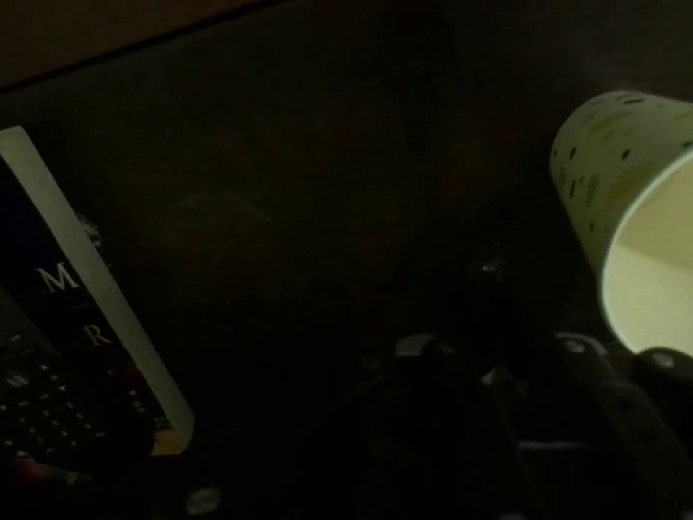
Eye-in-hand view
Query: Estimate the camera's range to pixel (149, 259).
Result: 11.6 inches
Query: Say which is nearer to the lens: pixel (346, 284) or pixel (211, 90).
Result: pixel (211, 90)
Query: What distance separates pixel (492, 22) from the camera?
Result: 9.0 inches
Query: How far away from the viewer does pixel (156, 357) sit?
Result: 12.6 inches
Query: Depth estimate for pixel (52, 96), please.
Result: 10.2 inches
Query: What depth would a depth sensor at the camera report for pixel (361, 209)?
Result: 10.8 inches
